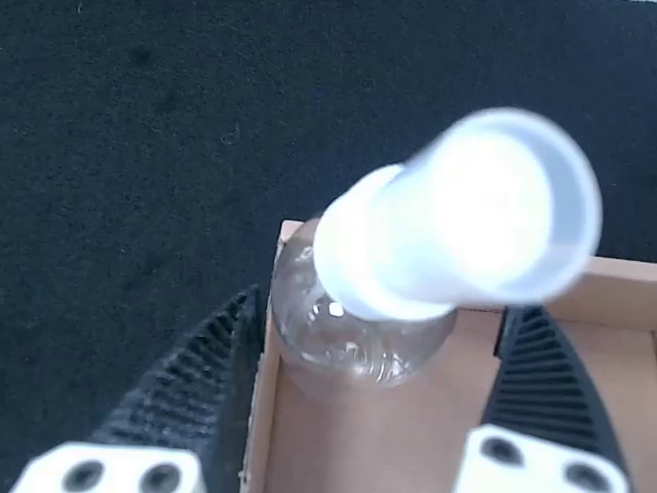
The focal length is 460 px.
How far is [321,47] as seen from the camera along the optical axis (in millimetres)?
218

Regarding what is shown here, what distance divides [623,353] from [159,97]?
0.215 metres

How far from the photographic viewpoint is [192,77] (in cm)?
21.2

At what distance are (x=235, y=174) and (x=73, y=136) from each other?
73 mm

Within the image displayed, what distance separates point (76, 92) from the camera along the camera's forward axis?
8.23 inches

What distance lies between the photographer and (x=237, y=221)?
7.52 inches

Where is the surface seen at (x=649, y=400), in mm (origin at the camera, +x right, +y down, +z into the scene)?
(118, 58, 168)

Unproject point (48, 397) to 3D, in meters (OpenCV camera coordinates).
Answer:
(-0.098, 0.057, 0.168)

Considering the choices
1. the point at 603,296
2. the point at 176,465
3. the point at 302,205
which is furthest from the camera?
the point at 302,205

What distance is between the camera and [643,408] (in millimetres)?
167

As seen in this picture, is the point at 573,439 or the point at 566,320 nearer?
the point at 573,439

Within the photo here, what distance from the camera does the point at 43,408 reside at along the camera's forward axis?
0.167 meters

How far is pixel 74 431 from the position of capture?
16.5 centimetres

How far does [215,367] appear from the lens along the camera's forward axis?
102mm

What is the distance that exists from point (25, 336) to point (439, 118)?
0.626 feet

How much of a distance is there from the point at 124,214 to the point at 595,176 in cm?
20.1

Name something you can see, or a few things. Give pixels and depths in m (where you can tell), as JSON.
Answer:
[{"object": "clear bottle", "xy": [349, 340]}, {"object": "cardboard box", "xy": [411, 443], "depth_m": 0.163}]
